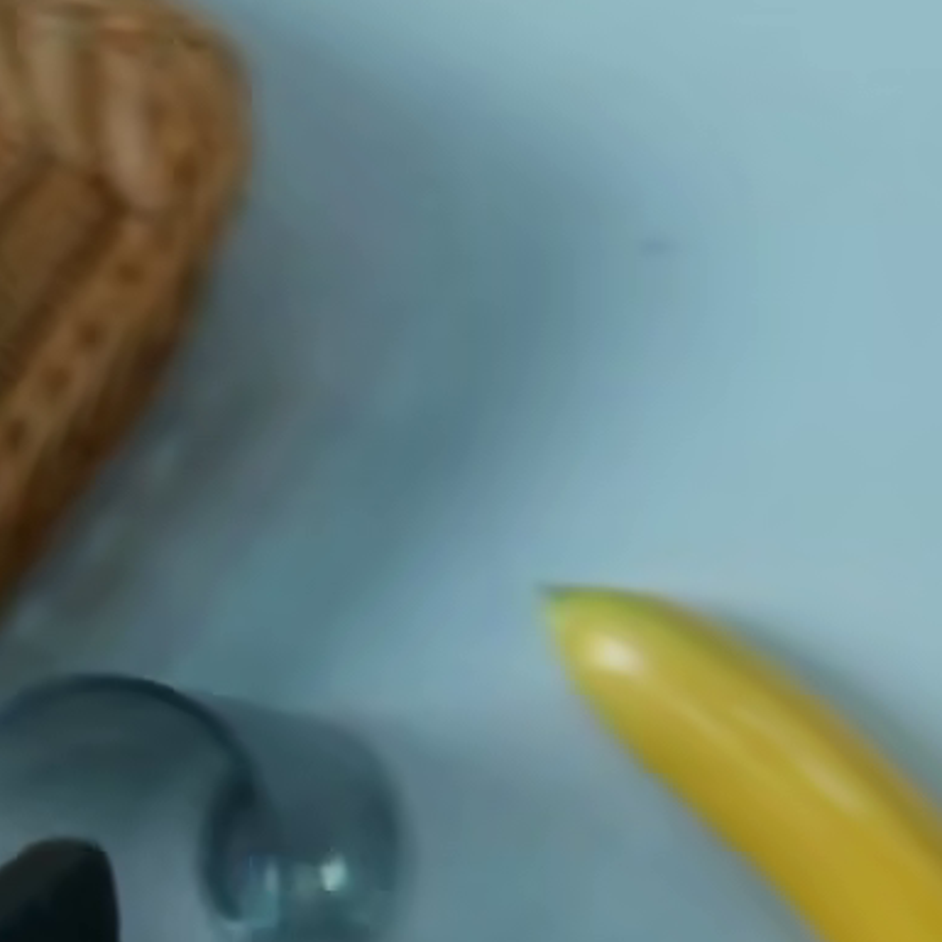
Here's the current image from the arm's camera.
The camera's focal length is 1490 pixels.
### Which one, up or down in the camera frame, makes the tool point straight at the basket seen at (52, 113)?
Up.

### how much to nudge the hand left or right for the basket
In cm, please.
Left: 13.6 cm.

### In the approach direction, what's the distance between the fingertips and the basket? In cm, please.
27.0 cm.

